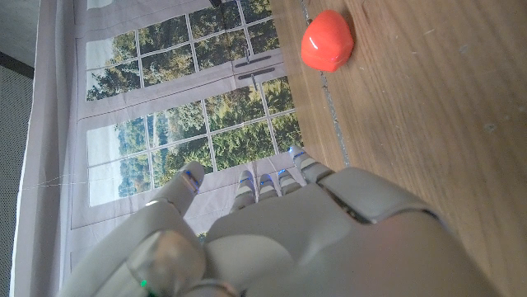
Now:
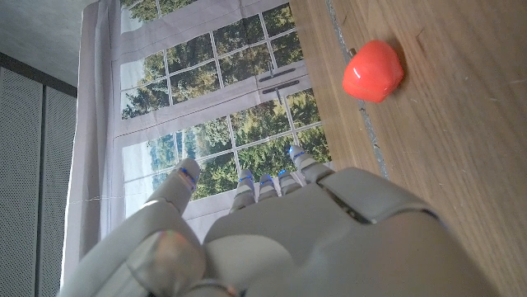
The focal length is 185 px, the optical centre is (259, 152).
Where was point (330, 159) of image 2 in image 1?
[302, 145]
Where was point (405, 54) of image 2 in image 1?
[354, 24]
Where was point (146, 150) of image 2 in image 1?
[114, 134]
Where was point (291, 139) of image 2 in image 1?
[265, 125]
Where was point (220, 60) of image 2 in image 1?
[195, 44]
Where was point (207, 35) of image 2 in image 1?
[182, 18]
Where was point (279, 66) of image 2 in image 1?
[255, 53]
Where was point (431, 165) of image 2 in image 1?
[375, 128]
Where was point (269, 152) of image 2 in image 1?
[244, 137]
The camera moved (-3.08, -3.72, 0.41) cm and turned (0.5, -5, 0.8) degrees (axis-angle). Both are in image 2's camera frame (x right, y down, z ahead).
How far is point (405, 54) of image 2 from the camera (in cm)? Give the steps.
In image 1: (354, 24)
Lens distortion: small, but non-square pixels can throw off triangulation
Depth ≈ 19.4 cm
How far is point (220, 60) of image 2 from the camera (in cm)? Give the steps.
In image 1: (195, 44)
Lens distortion: small, but non-square pixels can throw off triangulation
Depth ≈ 67.0 cm
